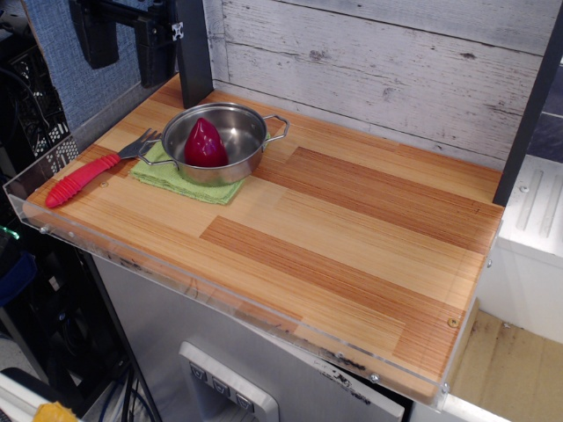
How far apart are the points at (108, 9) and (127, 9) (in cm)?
1.4
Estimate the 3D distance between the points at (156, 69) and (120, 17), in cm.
4.2
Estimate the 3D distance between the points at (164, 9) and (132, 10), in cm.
3.5
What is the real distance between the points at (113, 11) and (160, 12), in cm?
4.4
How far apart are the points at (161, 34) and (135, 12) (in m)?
0.029
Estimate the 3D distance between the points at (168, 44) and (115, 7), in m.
0.044
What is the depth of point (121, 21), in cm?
37.4
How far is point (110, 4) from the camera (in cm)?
37.9
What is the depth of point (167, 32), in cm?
35.3
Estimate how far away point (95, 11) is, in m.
0.385
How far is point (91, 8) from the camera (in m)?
0.385
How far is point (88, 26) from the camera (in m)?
0.389
